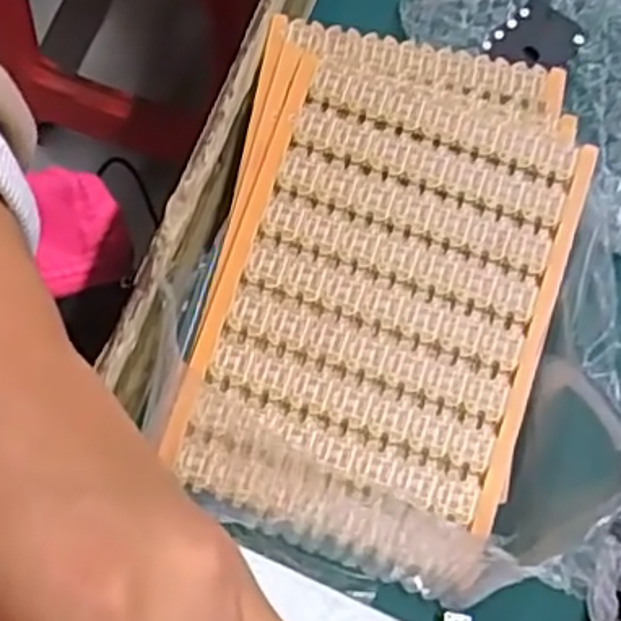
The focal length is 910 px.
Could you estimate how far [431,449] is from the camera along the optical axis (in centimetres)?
24.2

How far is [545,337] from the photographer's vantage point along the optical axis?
0.824 feet

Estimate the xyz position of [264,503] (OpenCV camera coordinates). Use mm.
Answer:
(-12, 49, 236)

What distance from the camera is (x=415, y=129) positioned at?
10.09 inches

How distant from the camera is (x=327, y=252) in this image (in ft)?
0.814

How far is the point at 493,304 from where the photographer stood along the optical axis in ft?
0.821

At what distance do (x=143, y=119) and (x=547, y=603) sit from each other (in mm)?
750

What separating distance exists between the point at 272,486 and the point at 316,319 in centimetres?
4.5

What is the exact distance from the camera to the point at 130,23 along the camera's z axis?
1113 millimetres

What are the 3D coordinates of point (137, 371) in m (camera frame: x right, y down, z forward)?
(-0.047, 0.016, 0.246)

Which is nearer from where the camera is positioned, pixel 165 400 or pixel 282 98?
pixel 165 400

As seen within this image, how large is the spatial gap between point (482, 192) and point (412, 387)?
0.057 meters

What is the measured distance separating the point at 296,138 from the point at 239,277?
42mm

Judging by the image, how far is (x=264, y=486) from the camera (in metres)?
0.236

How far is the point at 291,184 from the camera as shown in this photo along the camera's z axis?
250 mm

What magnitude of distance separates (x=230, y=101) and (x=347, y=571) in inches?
5.13

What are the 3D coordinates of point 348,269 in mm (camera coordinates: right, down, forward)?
(10, -11, 248)

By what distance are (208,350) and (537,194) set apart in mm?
100

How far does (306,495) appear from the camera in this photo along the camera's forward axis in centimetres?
23.7
